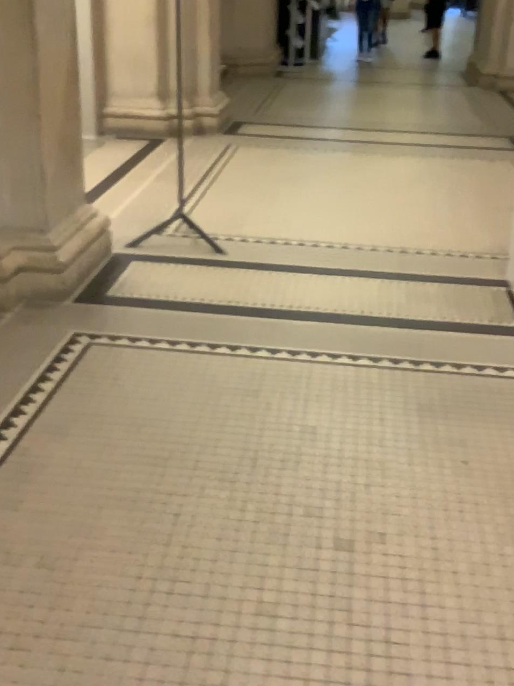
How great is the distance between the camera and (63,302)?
3.76 m

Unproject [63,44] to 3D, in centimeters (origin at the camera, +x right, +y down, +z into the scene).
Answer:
(-82, -127, 366)

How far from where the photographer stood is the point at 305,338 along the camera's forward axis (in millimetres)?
3495

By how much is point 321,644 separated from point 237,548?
39cm

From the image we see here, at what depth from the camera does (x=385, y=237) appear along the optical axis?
466 cm

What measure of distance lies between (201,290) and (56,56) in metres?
1.18

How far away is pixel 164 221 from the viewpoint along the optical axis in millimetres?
4796

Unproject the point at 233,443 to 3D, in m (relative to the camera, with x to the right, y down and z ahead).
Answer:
(-0.07, 0.31, 2.76)

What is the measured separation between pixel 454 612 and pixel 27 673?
964 millimetres

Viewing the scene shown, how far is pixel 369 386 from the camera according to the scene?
3134 mm

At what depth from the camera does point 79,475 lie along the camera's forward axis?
8.43 ft

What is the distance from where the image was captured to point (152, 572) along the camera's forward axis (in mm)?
2190

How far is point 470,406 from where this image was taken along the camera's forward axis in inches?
118

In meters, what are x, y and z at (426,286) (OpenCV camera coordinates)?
(0.80, -0.27, 4.04)

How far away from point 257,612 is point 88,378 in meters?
1.33

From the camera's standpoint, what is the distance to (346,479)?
8.48 feet
